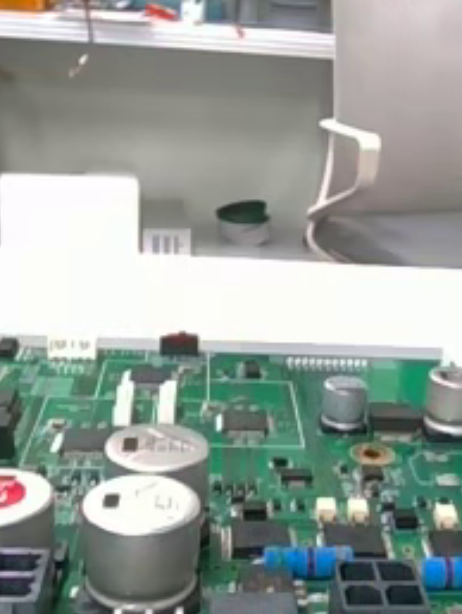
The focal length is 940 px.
For this image, is the camera closer to pixel [241, 227] or not, when compared with pixel [406, 105]? Write 1 for yes and 0 for no.
Answer:
0
How far from the camera would you say pixel [446, 36] is, in m? A rough figure will do.
Answer:
2.1 m
distance from camera to pixel [203, 136], in m? A rough figure will do.
Answer:
2.9 m
How far back is pixel [198, 63] relative to pixel [155, 503], as seen by the camera, in m? A rough figure will do.
Answer:
2.6 m
Now find how far pixel [198, 63] is from pixel [446, 36]. Answer in m. A rough figure will do.
Answer:
0.9 m
